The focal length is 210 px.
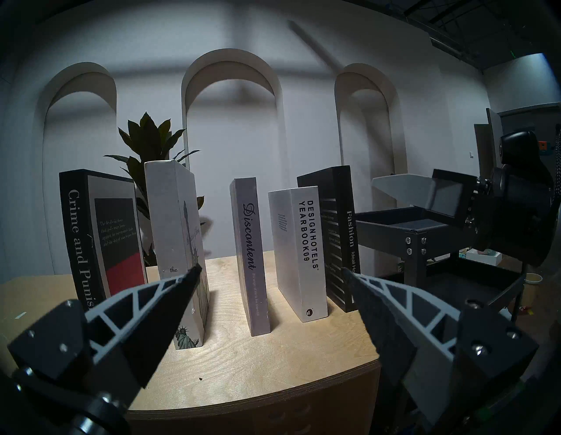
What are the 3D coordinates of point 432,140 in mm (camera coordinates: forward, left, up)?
(2131, -1751, 837)

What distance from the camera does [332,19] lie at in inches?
69.74

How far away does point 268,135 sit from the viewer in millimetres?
1862

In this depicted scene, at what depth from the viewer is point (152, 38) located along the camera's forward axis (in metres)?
1.39

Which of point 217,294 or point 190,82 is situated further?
point 190,82

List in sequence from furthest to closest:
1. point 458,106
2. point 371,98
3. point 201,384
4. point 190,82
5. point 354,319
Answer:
point 458,106 → point 371,98 → point 190,82 → point 354,319 → point 201,384

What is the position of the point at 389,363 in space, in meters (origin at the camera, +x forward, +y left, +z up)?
(0.077, -0.047, -0.061)

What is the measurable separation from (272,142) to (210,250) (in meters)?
1.08

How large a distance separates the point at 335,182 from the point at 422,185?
0.18 metres

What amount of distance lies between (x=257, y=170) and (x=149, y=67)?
1.17 m

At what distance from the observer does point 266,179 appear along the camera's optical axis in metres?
1.88

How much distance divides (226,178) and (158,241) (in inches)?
62.49

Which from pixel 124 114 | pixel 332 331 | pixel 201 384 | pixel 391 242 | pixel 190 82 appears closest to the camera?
pixel 201 384

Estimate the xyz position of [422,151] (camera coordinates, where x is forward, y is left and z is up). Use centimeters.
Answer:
(209.1, -156.8, 68.5)

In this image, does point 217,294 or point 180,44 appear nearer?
point 217,294

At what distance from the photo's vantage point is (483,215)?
4.79 inches

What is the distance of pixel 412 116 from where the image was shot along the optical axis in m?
2.04

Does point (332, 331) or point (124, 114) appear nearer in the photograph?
point (332, 331)

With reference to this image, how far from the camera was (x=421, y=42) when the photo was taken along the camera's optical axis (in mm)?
2084

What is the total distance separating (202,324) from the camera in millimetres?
322

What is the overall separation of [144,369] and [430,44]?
3669 mm

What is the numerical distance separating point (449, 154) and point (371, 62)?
4.539ft

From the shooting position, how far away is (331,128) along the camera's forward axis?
5.950 ft
